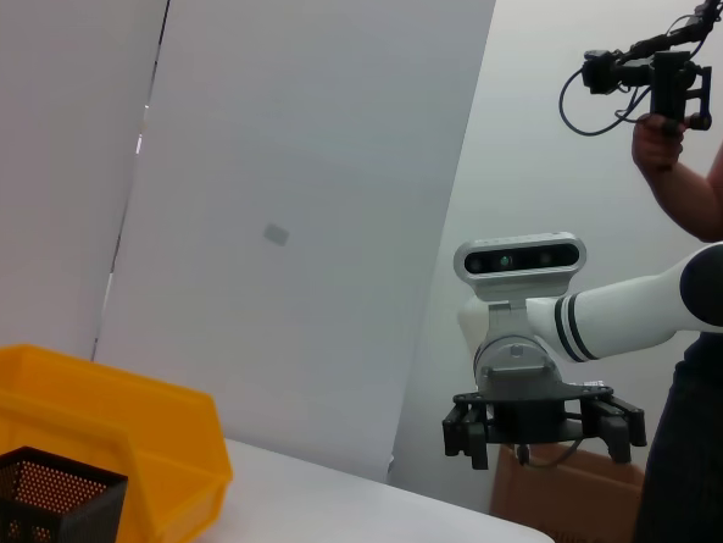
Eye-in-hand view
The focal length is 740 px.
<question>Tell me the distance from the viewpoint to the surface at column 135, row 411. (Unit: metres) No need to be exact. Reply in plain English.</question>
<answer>The surface at column 135, row 411 lies at roughly 0.63 metres from the camera.</answer>
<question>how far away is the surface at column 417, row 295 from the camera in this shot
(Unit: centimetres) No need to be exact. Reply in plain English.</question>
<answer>Relative to the camera, the surface at column 417, row 295 sits at a depth of 91 centimetres.</answer>
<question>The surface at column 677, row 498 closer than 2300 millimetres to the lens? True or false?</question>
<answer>true</answer>
